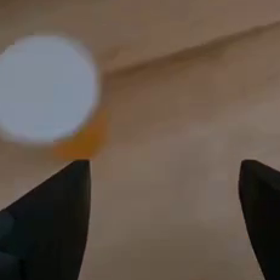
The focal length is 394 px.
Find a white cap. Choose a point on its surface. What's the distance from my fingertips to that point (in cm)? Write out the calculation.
Where the fingertips would meet: pixel (169, 179), depth ≈ 11.0 cm
White cap: pixel (43, 90), depth ≈ 15.4 cm
Ahead = object depth − fingertip depth = 15.4 − 11.0 = 4.4 cm
Right of the fingertips ≈ -4.6 cm
Down from the fingertips ≈ -2.7 cm
Distance = √(ahead² + right² + down²) = √(4.4² + (-4.6)² + (-2.7)²) = 6.9 cm
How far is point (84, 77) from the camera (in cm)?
15.6
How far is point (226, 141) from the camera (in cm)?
21.6
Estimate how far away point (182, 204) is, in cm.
20.7
